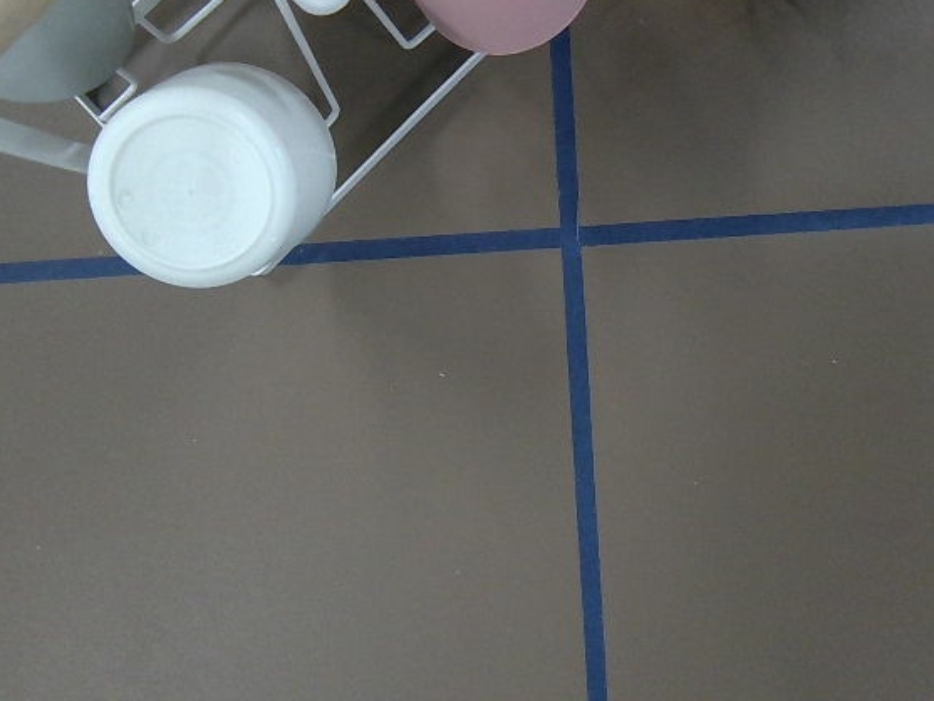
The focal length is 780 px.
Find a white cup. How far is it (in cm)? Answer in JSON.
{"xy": [213, 171], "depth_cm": 21.6}
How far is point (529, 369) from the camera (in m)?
0.380
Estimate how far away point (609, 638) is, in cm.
38.9
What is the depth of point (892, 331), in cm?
37.9
